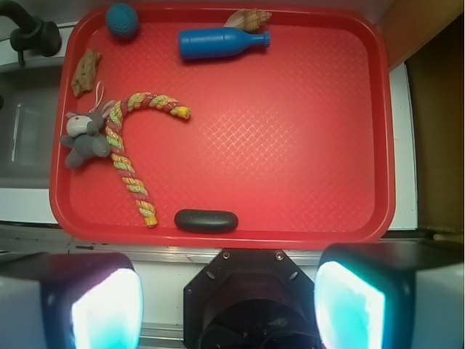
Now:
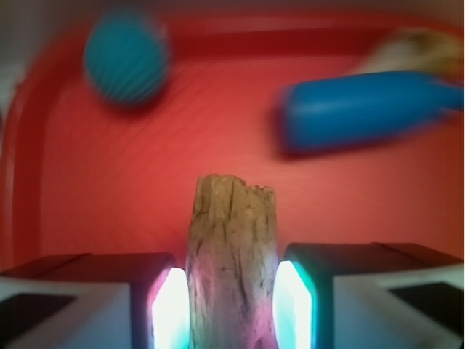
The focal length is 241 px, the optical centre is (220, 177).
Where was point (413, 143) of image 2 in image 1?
[243, 62]
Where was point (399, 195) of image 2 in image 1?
[231, 83]
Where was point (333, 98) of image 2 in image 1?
[197, 37]
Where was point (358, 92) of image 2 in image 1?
[208, 35]
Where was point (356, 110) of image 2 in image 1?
[206, 42]
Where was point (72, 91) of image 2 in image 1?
[98, 32]
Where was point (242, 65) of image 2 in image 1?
[171, 24]
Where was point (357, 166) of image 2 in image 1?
[214, 69]
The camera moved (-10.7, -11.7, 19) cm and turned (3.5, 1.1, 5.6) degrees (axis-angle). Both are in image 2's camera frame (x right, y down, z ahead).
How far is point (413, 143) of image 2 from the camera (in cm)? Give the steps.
Same point in image 1: (243, 62)
Lens distortion: too large to triangulate
Depth ≈ 13.7 cm
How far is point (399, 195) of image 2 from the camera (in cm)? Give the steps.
Same point in image 1: (231, 83)
Lens distortion: too large to triangulate
Depth ≈ 13.4 cm
